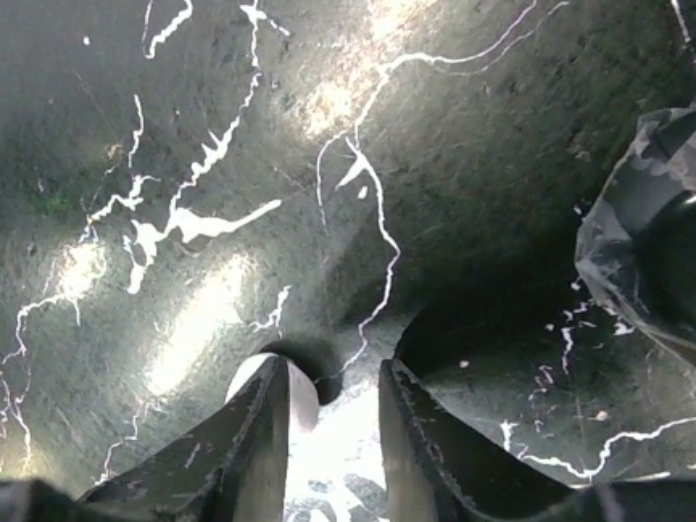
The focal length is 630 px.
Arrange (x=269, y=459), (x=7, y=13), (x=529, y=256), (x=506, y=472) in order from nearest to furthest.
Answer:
(x=506, y=472) < (x=269, y=459) < (x=529, y=256) < (x=7, y=13)

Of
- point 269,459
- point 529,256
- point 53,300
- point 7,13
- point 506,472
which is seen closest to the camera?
point 506,472

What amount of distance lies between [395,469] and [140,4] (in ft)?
0.370

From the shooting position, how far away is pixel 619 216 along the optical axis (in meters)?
0.094

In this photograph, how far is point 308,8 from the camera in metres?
0.124

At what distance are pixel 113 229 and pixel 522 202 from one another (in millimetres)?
113

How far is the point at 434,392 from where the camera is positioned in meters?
0.148

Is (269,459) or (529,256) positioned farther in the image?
(529,256)

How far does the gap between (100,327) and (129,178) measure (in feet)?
0.190

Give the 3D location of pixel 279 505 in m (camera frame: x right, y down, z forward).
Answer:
(-0.013, 0.046, 0.117)

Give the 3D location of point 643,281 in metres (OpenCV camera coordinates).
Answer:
(0.043, 0.003, 0.093)

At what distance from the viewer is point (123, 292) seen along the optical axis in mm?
185

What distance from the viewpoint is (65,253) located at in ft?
0.621

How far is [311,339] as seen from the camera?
0.520 feet

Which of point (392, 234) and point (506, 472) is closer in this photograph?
point (506, 472)

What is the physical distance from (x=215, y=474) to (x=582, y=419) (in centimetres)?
8.8

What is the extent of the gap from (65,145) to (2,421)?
0.474ft

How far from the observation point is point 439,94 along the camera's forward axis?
119 mm

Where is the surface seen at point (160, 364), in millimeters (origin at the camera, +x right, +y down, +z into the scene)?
(-57, 32, 190)

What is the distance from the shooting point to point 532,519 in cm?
4.1

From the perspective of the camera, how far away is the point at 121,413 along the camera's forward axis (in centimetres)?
21.1

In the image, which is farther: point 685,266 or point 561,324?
point 561,324

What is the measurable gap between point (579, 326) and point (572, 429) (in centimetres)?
2.6
